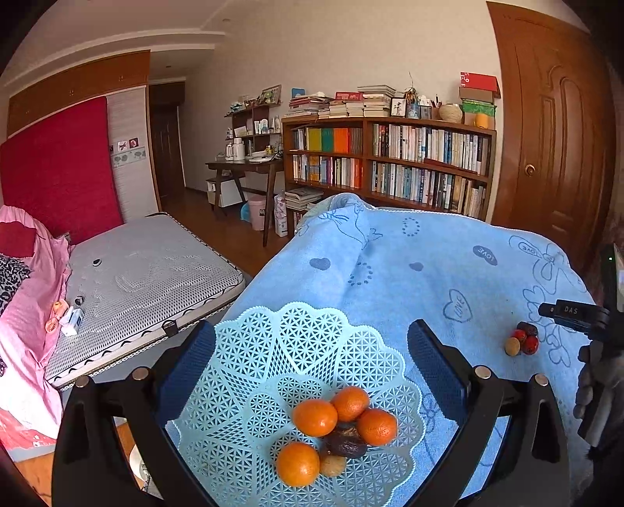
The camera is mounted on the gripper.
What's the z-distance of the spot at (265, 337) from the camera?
approximately 22.5 centimeters

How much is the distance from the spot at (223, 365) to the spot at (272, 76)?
approximately 271.3 centimeters

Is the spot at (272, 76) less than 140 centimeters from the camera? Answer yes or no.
no

